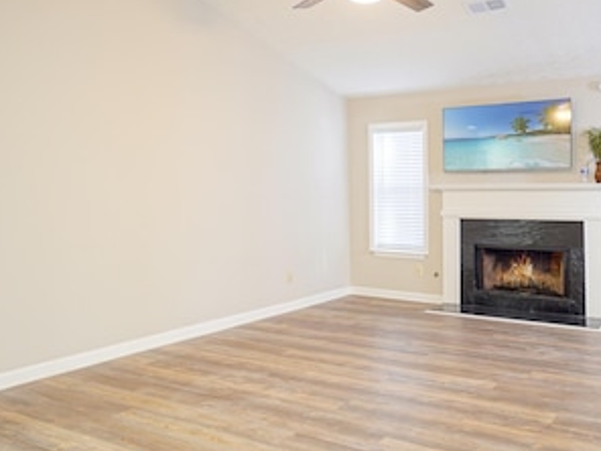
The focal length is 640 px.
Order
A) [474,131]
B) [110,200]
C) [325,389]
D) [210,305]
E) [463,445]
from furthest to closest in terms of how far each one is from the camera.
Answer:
[474,131], [210,305], [110,200], [325,389], [463,445]

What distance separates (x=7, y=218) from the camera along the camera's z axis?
4.47 metres

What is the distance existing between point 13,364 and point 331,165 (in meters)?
4.58

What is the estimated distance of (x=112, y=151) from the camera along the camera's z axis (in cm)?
521

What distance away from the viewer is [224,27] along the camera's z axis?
633 centimetres

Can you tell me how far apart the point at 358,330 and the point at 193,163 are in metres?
2.20

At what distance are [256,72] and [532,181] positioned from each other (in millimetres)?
3137

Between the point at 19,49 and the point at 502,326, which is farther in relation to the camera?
the point at 502,326

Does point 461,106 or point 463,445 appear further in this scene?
point 461,106

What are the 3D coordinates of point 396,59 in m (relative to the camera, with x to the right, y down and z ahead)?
(1.00, -1.69, 6.80)

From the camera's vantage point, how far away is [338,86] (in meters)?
7.85

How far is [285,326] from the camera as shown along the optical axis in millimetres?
6346

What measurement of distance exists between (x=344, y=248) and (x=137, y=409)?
469 centimetres

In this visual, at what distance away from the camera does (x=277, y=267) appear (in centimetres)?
700

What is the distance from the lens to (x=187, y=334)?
583 cm

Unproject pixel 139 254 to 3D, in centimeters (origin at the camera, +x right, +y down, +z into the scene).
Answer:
(-136, 26, 540)

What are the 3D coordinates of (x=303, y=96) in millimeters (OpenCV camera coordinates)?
(41, -1442, 7461)

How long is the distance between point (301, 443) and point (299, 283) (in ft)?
13.6

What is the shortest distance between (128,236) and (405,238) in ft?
12.4

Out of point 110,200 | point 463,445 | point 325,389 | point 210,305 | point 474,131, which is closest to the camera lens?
point 463,445

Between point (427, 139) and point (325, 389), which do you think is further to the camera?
point (427, 139)

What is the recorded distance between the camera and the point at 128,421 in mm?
3647

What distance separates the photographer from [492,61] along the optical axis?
6.57 meters
